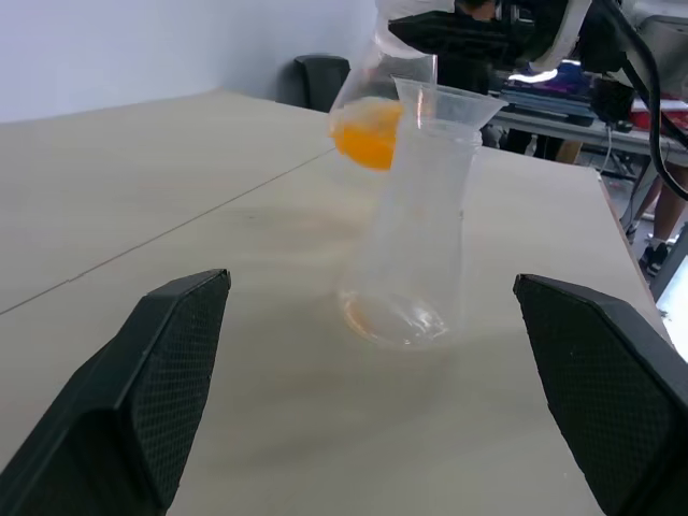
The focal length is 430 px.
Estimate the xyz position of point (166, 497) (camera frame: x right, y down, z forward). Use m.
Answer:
(-0.028, 0.038, 0.067)

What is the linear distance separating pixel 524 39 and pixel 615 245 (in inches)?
13.05

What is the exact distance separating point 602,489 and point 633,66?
0.263 meters

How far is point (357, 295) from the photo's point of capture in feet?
0.953

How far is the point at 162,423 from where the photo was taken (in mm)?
65

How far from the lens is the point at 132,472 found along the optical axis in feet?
0.198

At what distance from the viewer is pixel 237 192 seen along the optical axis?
0.457 meters

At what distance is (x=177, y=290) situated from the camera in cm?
7.9

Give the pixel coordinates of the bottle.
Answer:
(414, 230)

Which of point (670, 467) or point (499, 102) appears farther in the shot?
point (499, 102)

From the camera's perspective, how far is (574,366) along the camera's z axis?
7.7cm

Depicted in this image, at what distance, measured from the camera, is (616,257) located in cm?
45.0

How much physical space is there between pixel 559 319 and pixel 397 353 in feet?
0.615

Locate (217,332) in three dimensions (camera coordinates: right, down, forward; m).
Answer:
(-0.028, 0.016, 0.095)

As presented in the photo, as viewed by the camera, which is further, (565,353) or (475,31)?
(475,31)

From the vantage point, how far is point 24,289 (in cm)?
27.6

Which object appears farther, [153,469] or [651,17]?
[651,17]
